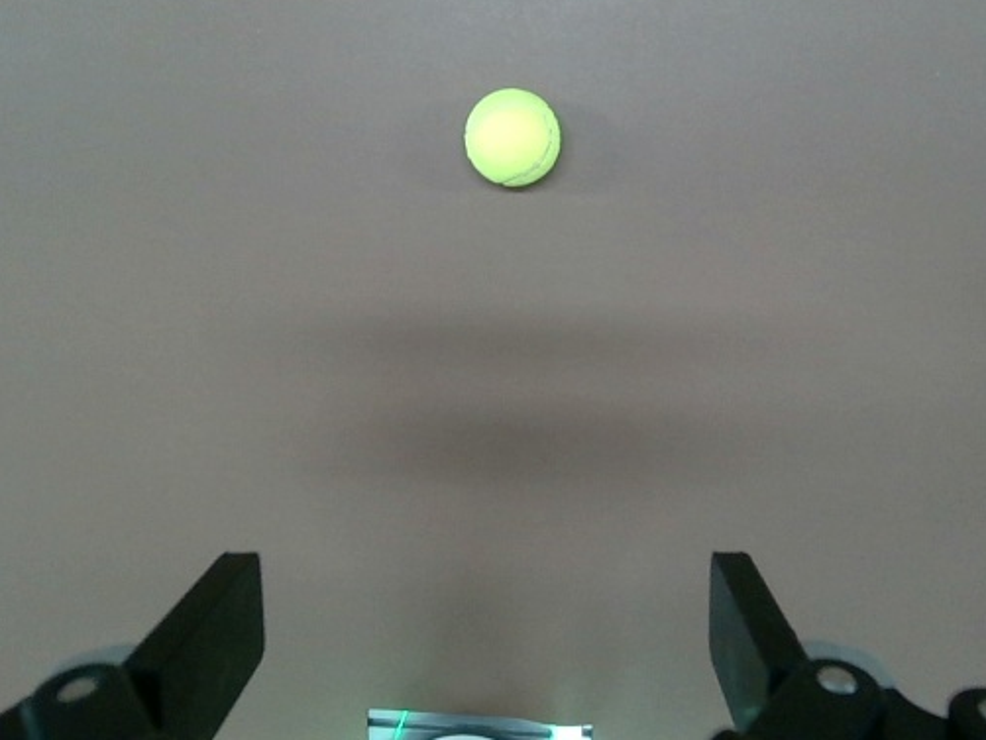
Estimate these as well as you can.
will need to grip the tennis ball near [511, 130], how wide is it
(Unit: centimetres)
6.4

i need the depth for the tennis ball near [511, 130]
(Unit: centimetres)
50.9

